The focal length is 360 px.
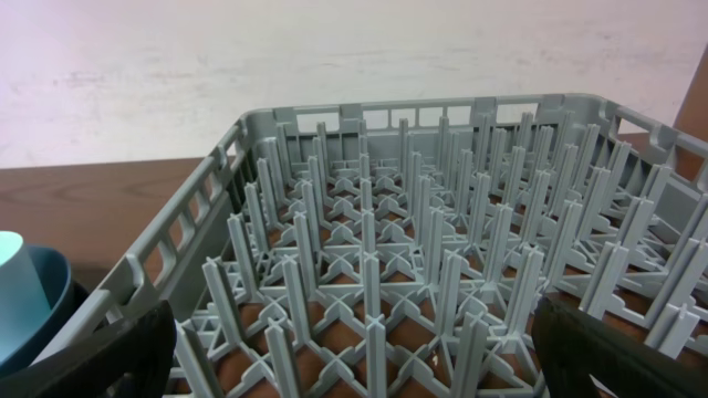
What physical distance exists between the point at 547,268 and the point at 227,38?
514 millimetres

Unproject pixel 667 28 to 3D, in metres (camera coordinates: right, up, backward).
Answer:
(0.478, 0.255, -0.538)

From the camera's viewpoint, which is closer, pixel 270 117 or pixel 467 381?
pixel 467 381

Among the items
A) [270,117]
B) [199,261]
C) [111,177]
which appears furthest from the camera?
[111,177]

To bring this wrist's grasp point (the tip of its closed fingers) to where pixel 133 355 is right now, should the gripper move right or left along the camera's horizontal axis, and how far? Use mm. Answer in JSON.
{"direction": "left", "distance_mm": 48}

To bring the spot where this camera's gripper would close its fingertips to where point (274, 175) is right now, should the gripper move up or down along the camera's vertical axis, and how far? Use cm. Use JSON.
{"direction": "up", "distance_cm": 6.3}

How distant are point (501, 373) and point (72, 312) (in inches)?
13.08

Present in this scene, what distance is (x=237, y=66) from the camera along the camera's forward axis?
553mm

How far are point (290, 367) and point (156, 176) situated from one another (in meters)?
0.479

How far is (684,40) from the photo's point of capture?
0.546 metres

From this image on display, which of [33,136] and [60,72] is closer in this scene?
[60,72]

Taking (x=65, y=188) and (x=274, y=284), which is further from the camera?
(x=65, y=188)

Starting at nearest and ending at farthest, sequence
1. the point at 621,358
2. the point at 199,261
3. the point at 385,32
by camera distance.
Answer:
the point at 621,358 < the point at 199,261 < the point at 385,32

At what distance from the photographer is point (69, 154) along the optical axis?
61.8 cm

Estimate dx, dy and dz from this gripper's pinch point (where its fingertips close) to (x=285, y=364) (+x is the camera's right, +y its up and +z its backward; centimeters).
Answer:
(-3.5, -5.7, -10.1)

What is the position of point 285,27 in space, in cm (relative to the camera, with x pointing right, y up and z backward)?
(-9.5, 25.1, -52.6)

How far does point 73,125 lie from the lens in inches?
23.35

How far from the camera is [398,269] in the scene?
0.337 metres

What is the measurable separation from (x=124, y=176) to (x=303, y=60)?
343 mm

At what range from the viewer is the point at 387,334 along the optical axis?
0.281 m

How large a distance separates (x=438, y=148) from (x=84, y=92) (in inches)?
22.05

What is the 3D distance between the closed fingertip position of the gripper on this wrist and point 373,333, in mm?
101

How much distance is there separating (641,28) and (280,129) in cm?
56.0

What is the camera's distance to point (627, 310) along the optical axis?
0.904 ft

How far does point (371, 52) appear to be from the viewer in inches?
21.50

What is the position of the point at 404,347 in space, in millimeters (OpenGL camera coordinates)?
(40, -114, -270)

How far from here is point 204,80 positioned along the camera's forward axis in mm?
561
